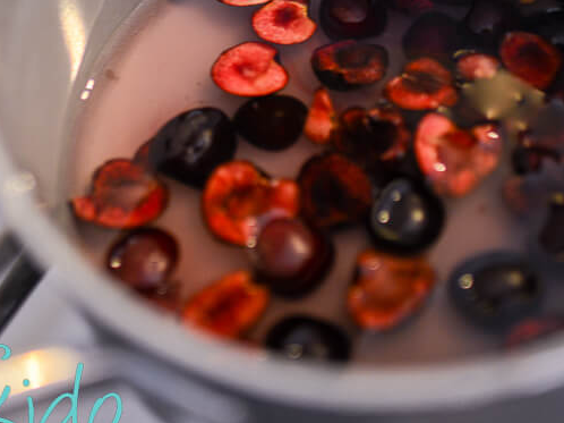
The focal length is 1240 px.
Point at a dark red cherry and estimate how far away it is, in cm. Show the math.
Position in the image: (495, 288)
Endpoints: (449, 288), (541, 289)
Size in pixels = √((541 − 449)² + (289 − 288)²) = 92 px
Actual size ≈ 2.2 cm
Distance = focal length × actual size ÷ size in pixels = 1240 × 2.2 ÷ 92 = 29.7 cm
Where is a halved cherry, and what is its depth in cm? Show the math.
Position in the image: (245, 201)
Endpoints: (202, 209), (299, 192)
Size in pixels = √((299 − 202)² + (209 − 192)²) = 98 px
Actual size ≈ 2.5 cm
Distance = focal length × actual size ÷ size in pixels = 1240 × 2.5 ÷ 98 = 31.6 cm
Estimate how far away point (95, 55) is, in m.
0.354
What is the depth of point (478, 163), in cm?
32.1
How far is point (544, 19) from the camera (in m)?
0.343
